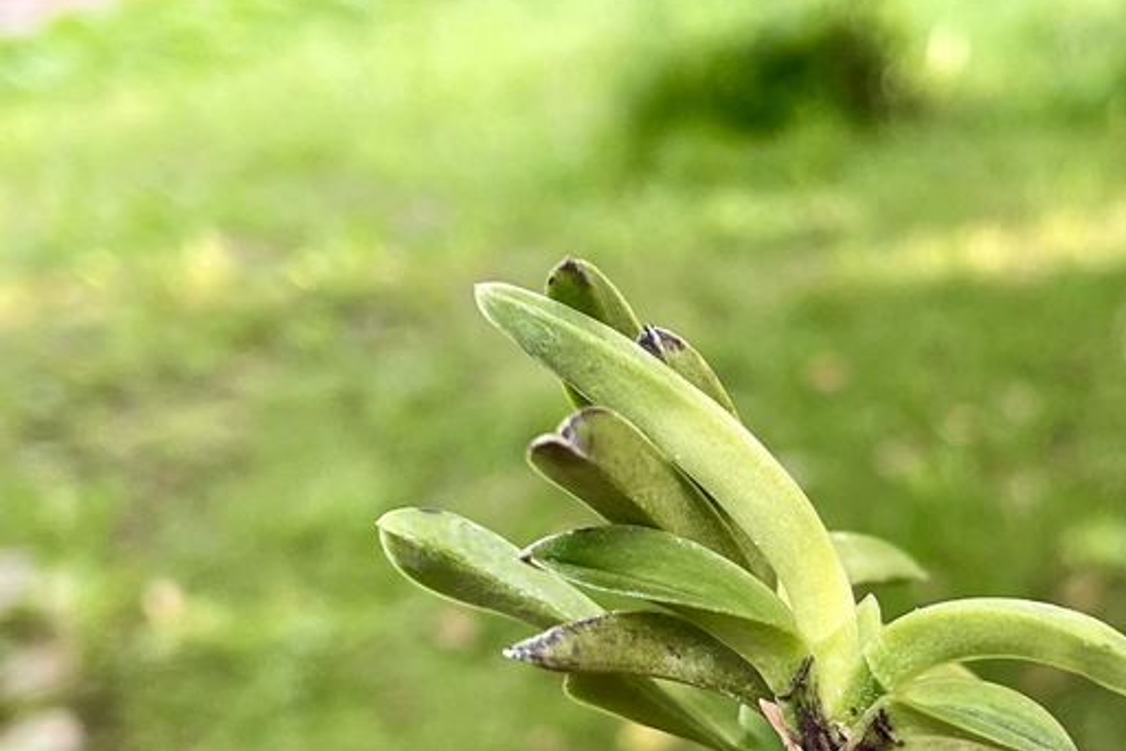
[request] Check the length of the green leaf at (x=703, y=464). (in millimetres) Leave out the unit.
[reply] 41
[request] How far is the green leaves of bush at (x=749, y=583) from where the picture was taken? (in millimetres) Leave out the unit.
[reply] 172
